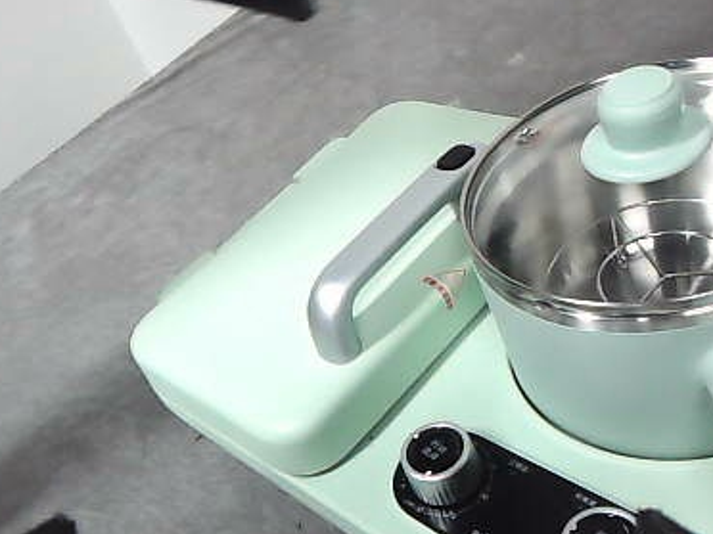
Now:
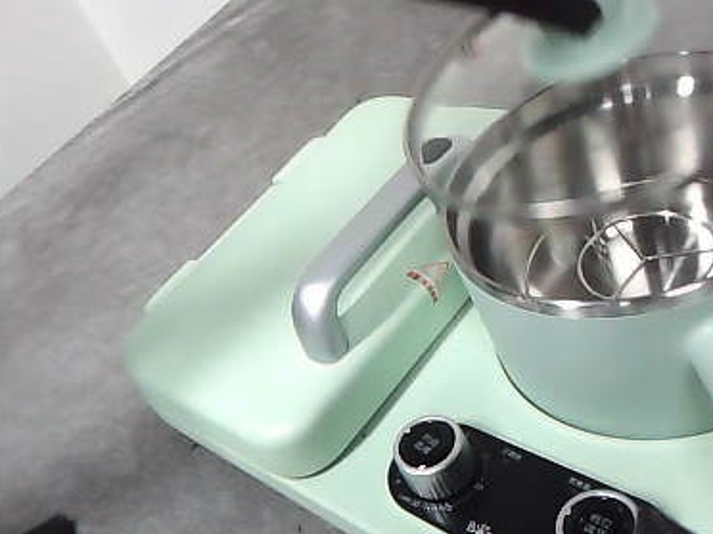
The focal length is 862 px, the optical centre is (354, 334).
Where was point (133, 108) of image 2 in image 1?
[154, 97]
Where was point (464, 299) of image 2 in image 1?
[481, 305]
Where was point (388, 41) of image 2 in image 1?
[413, 45]
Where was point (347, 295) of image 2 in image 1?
[364, 296]
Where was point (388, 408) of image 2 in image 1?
[397, 412]
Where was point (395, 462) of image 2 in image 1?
[402, 466]
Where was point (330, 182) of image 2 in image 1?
[350, 183]
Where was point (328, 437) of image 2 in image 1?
[335, 437]
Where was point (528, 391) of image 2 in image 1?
[538, 403]
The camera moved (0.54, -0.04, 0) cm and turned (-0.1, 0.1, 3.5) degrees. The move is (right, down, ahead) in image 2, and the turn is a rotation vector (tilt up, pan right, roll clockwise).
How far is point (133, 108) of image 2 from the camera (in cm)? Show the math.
Same point in image 1: (154, 97)
Lens distortion: small
Corrected for the turn = (154, 97) rotated by (0.1, -0.1, -3.5) degrees = (138, 108)
Parallax in x = 138 − 133 = 5 px, too small to triangulate
Estimated depth ≈ 93.4 cm
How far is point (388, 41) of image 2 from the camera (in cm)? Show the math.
Same point in image 1: (413, 45)
Lens distortion: small
Corrected for the turn = (413, 45) rotated by (0.1, -0.1, -3.5) degrees = (394, 40)
Parallax in x = 394 − 388 = 6 px, too small to triangulate
Estimated depth ≈ 81.3 cm
